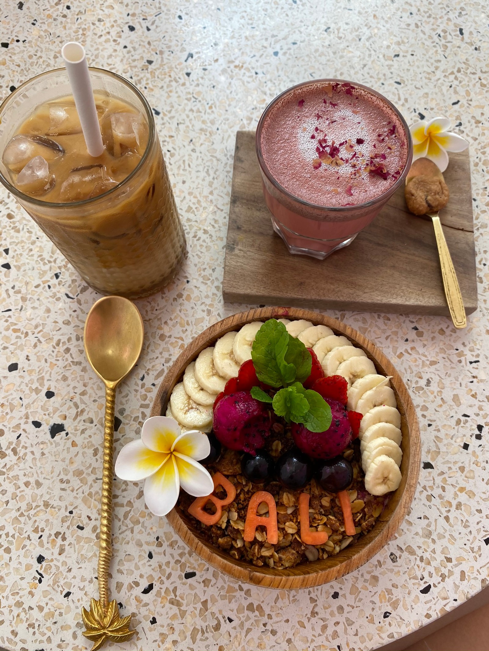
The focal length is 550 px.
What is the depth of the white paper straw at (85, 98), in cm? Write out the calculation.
Endpoints: (70, 42), (100, 155)
Physical span: about 4.6 cm
Apparent span = sqrt((100 - 70)^2 + (155 - 42)^2) = 117 px
Distance from the camera = focal length * physical span / apparent span = 550 * 4.6 / 117 = 21.6 cm
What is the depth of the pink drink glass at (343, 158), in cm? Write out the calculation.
Endpoints: (323, 79), (323, 259)
Physical span: about 10.2 cm
Apparent span = 259 - 79 = 180 px
Distance from the camera = focal length * physical span / apparent span = 550 * 10.2 / 180 = 31.2 cm
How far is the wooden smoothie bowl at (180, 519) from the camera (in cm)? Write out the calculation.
Endpoints: (284, 306), (284, 588)
Physical span: about 14.2 cm
Apparent span = 588 - 306 = 282 px
Distance from the camera = focal length * physical span / apparent span = 550 * 14.2 / 282 = 27.7 cm
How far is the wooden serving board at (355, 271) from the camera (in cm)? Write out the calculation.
Endpoints: (228, 222), (473, 222)
Physical span: about 15.5 cm
Apparent span = 473 - 228 = 245 px
Distance from the camera = focal length * physical span / apparent span = 550 * 15.5 / 245 = 34.8 cm
